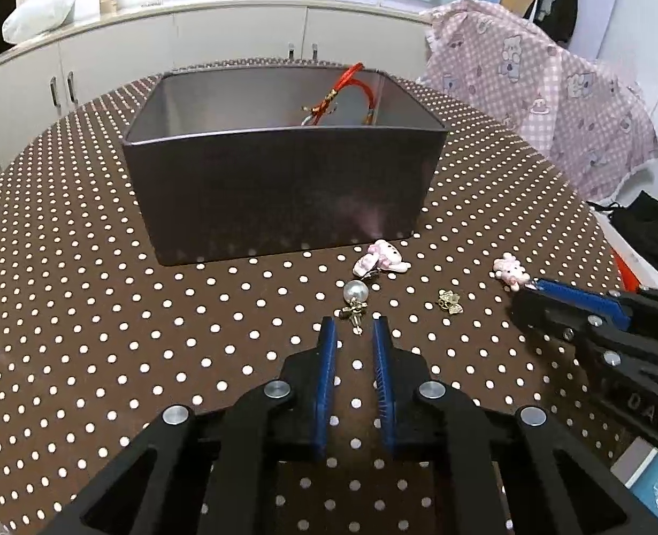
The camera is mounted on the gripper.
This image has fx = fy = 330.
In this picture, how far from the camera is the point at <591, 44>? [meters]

That's 0.780 meters.

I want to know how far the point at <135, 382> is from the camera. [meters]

Close to 0.110 meters.

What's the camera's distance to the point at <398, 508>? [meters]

0.092 meters from the camera.

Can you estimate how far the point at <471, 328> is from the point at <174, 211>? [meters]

Roughly 0.144 meters in a straight line.

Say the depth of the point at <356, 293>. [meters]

It's 0.144 meters away.

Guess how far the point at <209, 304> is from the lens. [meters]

Maybe 0.139 meters.

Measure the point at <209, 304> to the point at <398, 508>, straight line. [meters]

Somewhere around 0.112 meters.

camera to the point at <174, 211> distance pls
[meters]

Approximately 0.128 meters.

